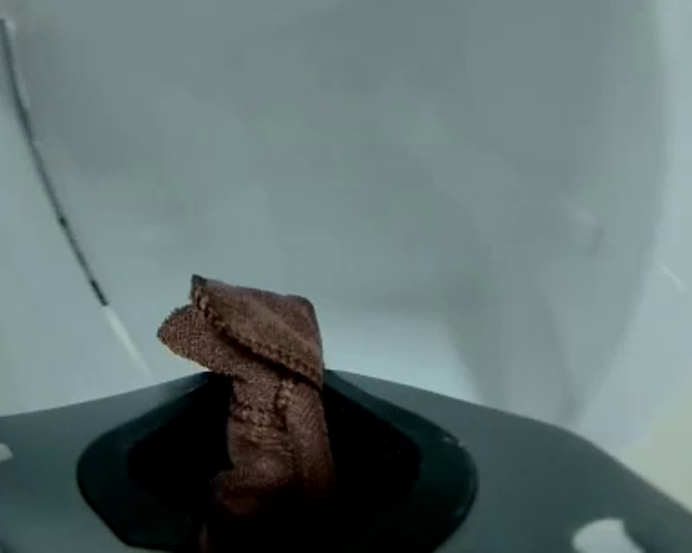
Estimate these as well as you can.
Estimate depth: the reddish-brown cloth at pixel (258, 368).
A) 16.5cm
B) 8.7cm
B)
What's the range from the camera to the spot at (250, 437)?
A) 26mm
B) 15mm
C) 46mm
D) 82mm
D)
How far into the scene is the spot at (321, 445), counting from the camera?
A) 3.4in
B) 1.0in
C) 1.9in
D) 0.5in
A)
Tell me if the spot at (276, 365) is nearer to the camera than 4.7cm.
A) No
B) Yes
A)
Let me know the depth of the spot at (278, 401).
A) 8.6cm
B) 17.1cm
A)
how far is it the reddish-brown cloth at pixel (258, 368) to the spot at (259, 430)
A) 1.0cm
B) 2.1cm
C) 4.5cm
B)
